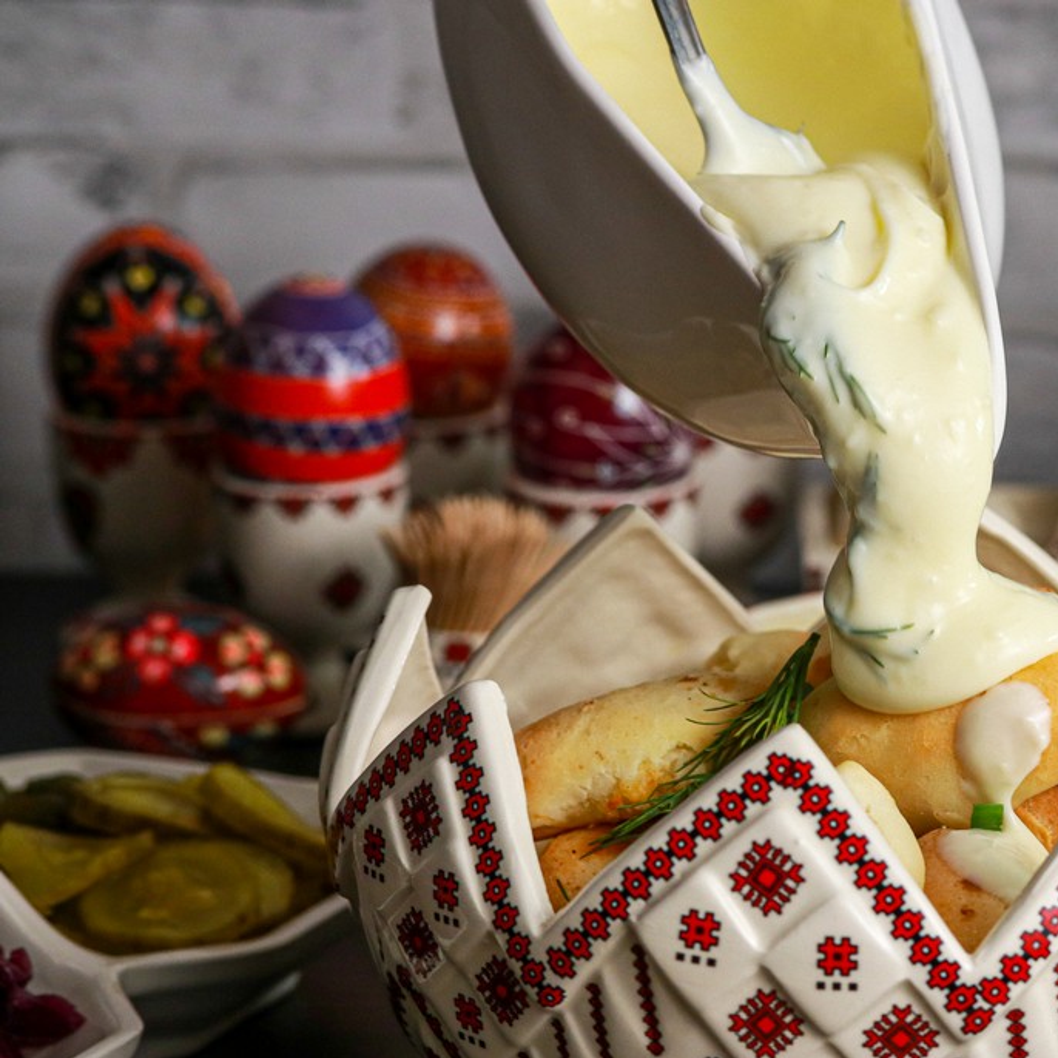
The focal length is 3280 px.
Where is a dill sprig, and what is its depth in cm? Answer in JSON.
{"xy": [730, 741], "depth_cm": 58.9}
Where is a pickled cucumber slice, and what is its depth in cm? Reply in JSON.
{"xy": [187, 896], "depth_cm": 67.3}
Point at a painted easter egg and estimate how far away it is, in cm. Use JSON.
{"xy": [176, 679], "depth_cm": 78.0}
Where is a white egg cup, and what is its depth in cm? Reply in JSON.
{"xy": [313, 565], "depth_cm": 83.4}
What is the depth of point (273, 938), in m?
0.664
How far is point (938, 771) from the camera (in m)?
0.565
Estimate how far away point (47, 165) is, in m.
0.952
